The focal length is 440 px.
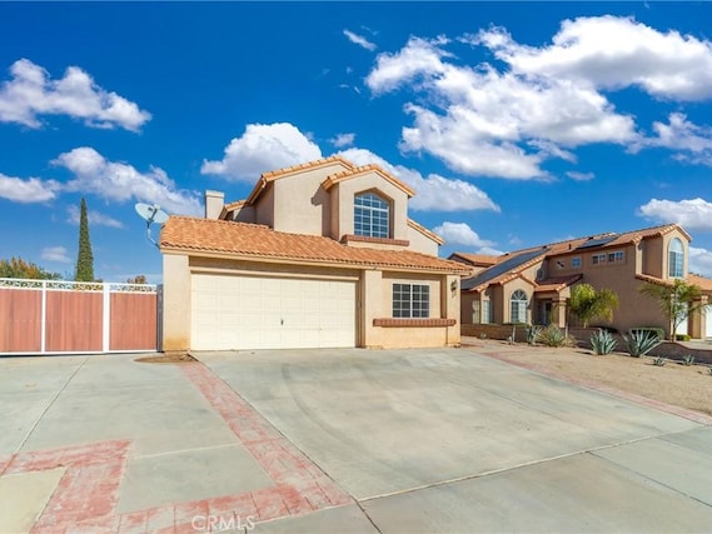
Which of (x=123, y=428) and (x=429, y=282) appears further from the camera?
(x=429, y=282)

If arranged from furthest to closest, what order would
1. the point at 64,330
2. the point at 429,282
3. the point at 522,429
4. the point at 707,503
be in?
the point at 429,282 > the point at 64,330 > the point at 522,429 > the point at 707,503

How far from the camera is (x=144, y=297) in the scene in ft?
43.3

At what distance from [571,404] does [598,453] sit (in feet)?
9.95

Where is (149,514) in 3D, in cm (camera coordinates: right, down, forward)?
(-190, 228, 414)

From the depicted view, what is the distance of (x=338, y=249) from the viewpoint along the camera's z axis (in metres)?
16.5

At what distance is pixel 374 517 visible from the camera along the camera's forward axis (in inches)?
167

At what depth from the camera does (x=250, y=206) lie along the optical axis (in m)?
20.8

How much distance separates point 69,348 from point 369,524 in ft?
37.8

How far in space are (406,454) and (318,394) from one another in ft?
10.5

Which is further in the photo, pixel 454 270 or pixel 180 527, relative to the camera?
pixel 454 270

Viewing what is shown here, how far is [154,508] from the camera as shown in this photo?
4249mm

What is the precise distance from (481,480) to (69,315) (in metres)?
11.9

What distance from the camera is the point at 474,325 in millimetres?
27192

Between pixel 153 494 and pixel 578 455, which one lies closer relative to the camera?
pixel 153 494

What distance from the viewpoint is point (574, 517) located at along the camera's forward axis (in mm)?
4348

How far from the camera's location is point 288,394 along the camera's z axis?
8.67 meters

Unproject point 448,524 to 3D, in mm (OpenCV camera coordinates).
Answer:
(874, 2427, 4130)

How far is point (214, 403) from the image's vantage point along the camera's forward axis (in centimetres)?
780

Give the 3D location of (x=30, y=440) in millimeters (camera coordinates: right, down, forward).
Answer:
(-4176, 2235, 5813)

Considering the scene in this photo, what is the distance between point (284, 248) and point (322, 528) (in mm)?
11657

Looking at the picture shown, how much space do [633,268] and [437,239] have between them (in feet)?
50.3

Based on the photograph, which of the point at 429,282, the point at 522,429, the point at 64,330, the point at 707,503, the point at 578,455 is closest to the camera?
the point at 707,503
